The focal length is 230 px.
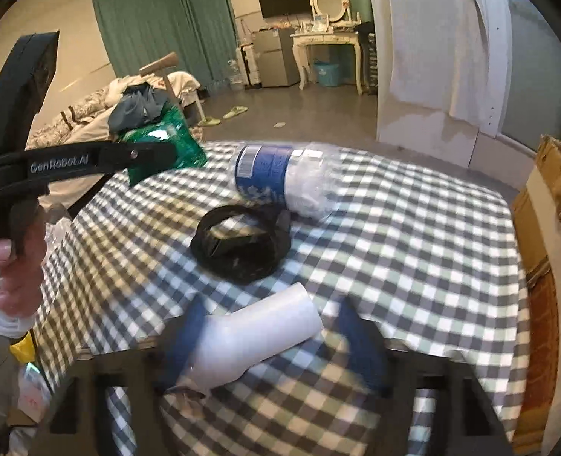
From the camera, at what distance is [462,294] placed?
0.412 ft

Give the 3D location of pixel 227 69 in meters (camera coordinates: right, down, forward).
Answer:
(-0.745, -2.323, 2.778)

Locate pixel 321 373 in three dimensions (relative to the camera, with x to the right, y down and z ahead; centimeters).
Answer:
(2.5, 8.4, 11.5)

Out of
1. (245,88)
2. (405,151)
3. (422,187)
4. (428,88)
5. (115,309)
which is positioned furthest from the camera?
(245,88)

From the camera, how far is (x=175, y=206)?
25.1 cm

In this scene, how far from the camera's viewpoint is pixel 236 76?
9.100 ft

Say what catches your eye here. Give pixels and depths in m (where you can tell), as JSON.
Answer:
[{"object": "white plug adapter", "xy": [251, 345], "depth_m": 0.103}, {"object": "clear bottle", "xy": [285, 183]}]

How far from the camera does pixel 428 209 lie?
7.16 inches

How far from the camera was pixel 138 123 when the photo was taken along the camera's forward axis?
0.84m

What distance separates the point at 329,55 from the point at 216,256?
301.0cm

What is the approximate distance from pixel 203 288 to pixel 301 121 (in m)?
1.73

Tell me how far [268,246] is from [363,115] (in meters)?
1.84

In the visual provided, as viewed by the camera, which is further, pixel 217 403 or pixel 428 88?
pixel 428 88

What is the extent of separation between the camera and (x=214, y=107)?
2.41 metres

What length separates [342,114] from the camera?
1667 millimetres

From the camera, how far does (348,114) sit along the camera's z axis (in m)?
1.66

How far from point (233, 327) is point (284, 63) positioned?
2.99 metres

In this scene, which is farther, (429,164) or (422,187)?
(429,164)
